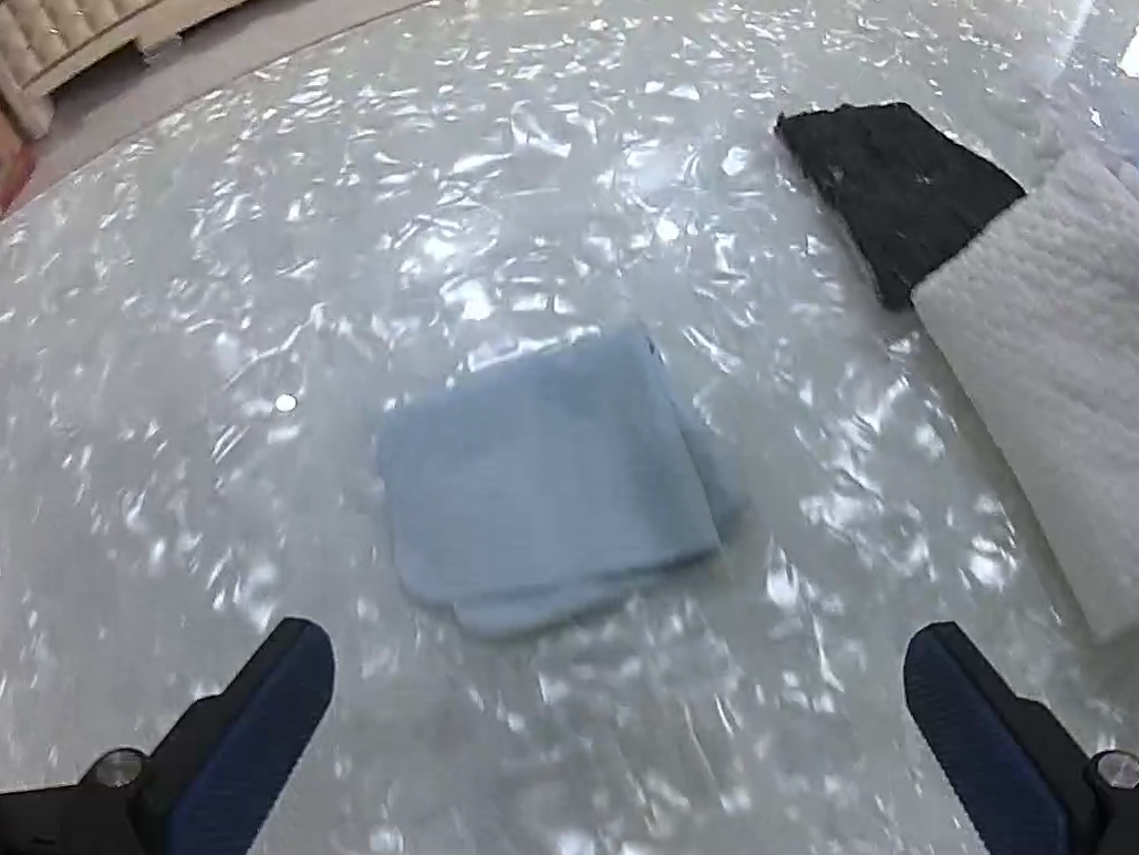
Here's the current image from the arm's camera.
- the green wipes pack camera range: Not visible
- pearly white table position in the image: 185,258
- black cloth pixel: 899,186
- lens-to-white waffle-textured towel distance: 6 inches
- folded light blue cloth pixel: 550,480
